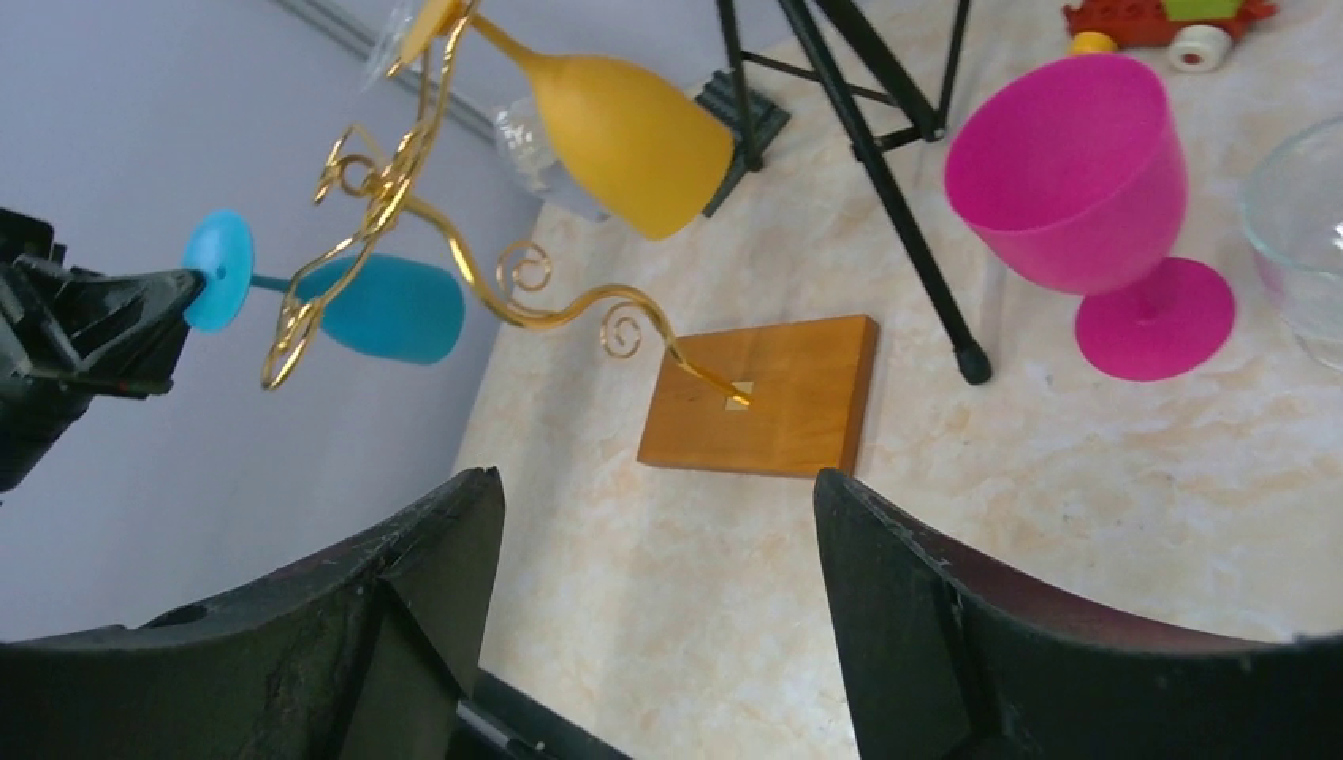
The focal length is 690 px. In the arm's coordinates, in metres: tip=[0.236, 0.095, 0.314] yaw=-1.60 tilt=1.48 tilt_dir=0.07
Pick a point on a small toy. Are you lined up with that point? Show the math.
Small toy: at (1191, 43)
Spot straight below the gripper: (1091, 667)
Error right in the image: about 0.160 m
Error up in the image: about 0.316 m
Image right, in the arm's axes = (cos(yaw), sin(yaw)) = (cos(-1.60), sin(-1.60)) = (-0.029, -1.000)
Image up, in the arm's axes = (-sin(yaw), cos(yaw)) = (1.000, -0.029)
Move = error right * image right + error up * image up = 0.160 * (-0.029, -1.000) + 0.316 * (1.000, -0.029) = (0.311, -0.169) m
Goal = tip + move = (0.236, 0.095) + (0.311, -0.169) = (0.547, -0.074) m
Distance to move = sqrt(0.311^2 + (-0.169)^2) = 0.354 m
Lined up (within 0.02 m)? 0.354 >= 0.02, so no
